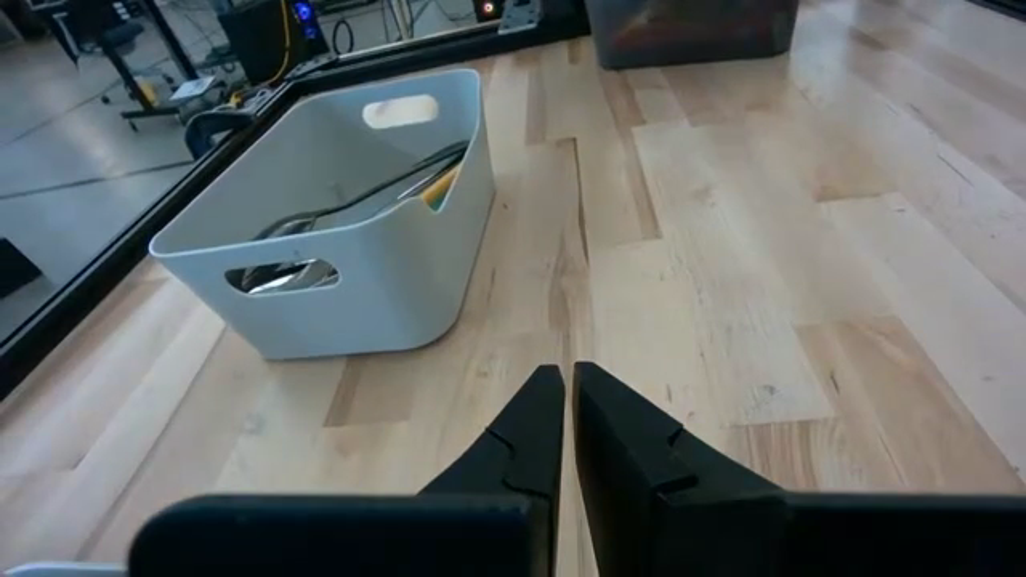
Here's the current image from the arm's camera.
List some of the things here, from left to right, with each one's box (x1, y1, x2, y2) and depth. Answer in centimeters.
- light gray plastic basket: [149, 71, 494, 359]; 23.5 cm
- metal utensil: [247, 260, 338, 295]; 28.1 cm
- yellow handled tool: [420, 165, 458, 210]; 33.8 cm

